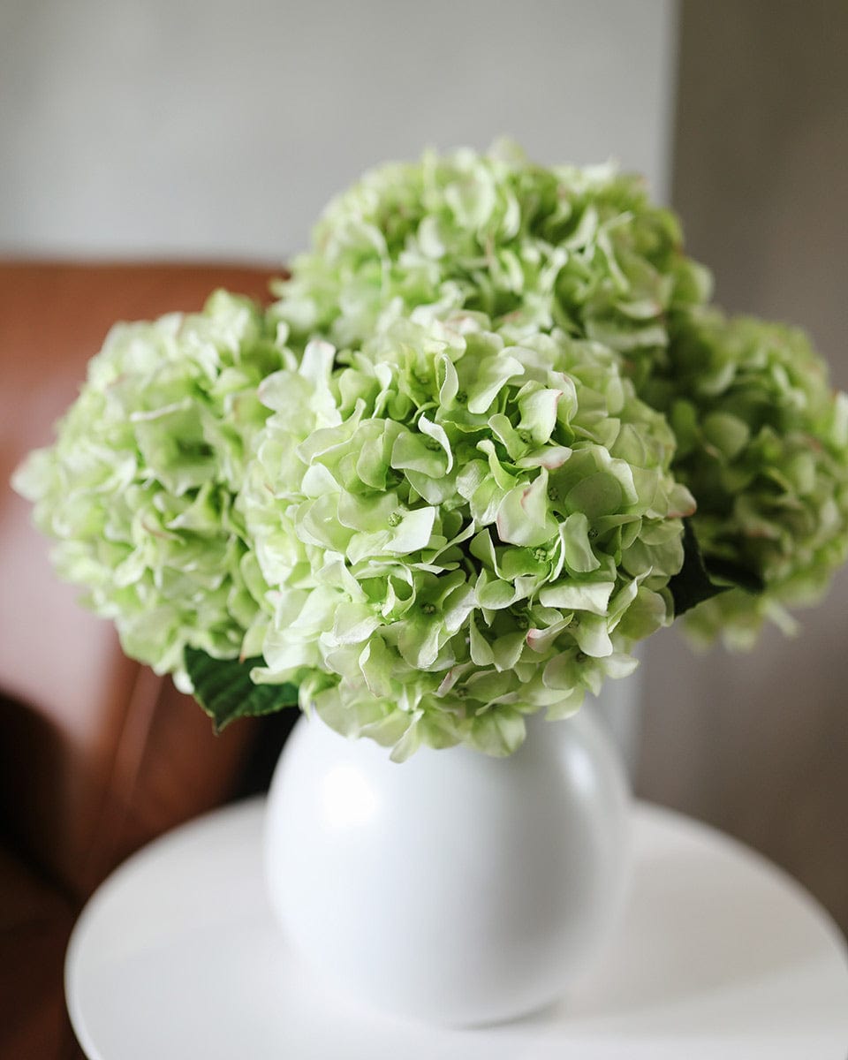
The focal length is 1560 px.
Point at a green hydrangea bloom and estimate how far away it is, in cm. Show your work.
Pixel: (458, 529)
Edge pixels: (254, 672), (646, 405)
Span in the image = √((646 − 254)² + (672 − 405)²) = 474 px
Physical span ≈ 19.3 cm
Depth = focal length × physical span ÷ span in the image = 1560 × 19.3 ÷ 474 = 63.5 cm
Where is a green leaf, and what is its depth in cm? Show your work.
Pixel: (233, 688)
Edge pixels: (185, 669), (295, 705)
Span in the image = √((295 − 185)² + (705 − 669)²) = 116 px
Physical span ≈ 5.5 cm
Depth = focal length × physical span ÷ span in the image = 1560 × 5.5 ÷ 116 = 74.0 cm
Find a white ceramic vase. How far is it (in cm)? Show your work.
Pixel: (450, 867)
Edge pixels: (268, 874), (627, 860)
Span in the image = √((627 − 268)² + (874 − 860)²) = 359 px
Physical span ≈ 17.3 cm
Depth = focal length × physical span ÷ span in the image = 1560 × 17.3 ÷ 359 = 75.2 cm
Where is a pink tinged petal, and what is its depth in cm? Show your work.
Pixel: (579, 595)
Edge pixels: (539, 595), (610, 594)
Span in the image = √((610 − 539)² + (595 − 594)²) = 71 px
Physical span ≈ 2.9 cm
Depth = focal length × physical span ÷ span in the image = 1560 × 2.9 ÷ 71 = 63.7 cm
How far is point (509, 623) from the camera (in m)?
0.639
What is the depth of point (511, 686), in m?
0.653
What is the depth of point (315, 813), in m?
0.775
